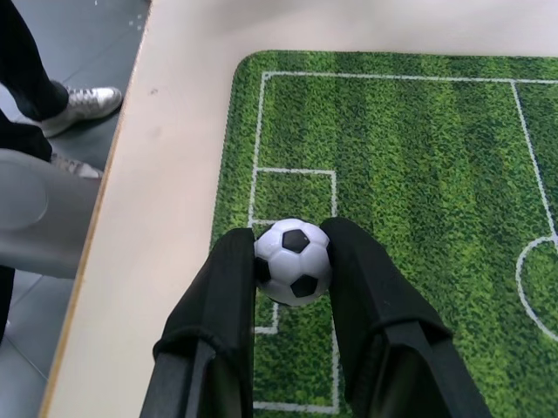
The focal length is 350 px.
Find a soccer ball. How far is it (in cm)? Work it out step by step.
Location: (293, 267)
Edge pixels: (291, 218), (294, 305)
Apparent size = sqrt((294 - 291)^2 + (305 - 218)^2) = 87 px
True size ≈ 2.2 cm
Distance = focal length * true size / apparent size = 350 * 2.2 / 87 = 8.9 cm
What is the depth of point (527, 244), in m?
0.11
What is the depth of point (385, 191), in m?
0.12
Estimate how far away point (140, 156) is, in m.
0.14
